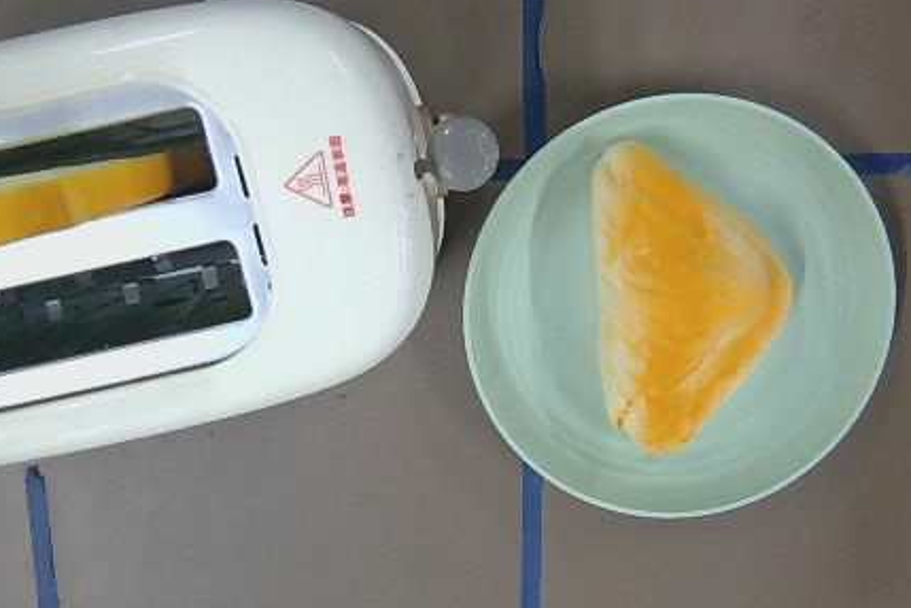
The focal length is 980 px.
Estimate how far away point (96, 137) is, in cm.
30.7
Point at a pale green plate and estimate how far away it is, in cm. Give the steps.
Pixel: (534, 279)
Opposite edges: (466, 305), (892, 305)
Size in pixels = 892 - 466 = 426 px
True size ≈ 19.7 cm
Distance from the camera = focal length · true size / size in pixels = 980 · 19.7 / 426 = 45.3 cm
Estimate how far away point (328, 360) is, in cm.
31.2
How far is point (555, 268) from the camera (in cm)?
45.9
